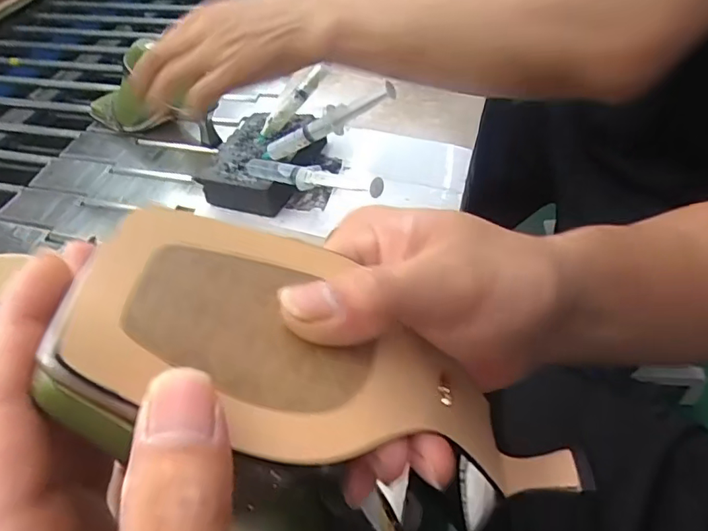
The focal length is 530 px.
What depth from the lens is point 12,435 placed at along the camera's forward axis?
119 mm

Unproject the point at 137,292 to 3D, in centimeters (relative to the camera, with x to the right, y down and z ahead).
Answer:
(-6.1, 0.7, 14.6)

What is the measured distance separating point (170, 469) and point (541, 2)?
407 millimetres

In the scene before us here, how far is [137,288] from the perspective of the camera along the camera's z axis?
147mm

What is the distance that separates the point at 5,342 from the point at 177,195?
0.537m

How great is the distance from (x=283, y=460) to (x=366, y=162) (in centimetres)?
43.1

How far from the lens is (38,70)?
0.917m

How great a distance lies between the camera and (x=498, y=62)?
1.352ft

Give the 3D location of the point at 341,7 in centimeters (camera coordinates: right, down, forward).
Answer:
(-1.0, -18.9, 38.8)

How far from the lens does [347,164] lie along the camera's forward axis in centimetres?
55.7

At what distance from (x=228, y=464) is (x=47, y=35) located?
1.188 meters

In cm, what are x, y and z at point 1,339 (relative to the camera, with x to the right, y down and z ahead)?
(-8.6, 1.8, 12.7)

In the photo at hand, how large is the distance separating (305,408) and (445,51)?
1.099 ft

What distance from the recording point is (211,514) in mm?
112

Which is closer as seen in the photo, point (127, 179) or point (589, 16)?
point (589, 16)

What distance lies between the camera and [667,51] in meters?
0.413

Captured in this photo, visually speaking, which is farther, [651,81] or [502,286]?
[651,81]

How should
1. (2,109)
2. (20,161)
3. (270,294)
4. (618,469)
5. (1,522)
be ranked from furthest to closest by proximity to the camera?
(2,109)
(20,161)
(618,469)
(270,294)
(1,522)

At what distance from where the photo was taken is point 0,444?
0.116 meters

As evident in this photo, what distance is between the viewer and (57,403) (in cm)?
12.7

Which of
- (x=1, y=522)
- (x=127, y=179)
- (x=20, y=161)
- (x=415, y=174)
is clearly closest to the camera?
(x=1, y=522)

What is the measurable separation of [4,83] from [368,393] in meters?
0.993

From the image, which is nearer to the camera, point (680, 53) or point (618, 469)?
point (680, 53)
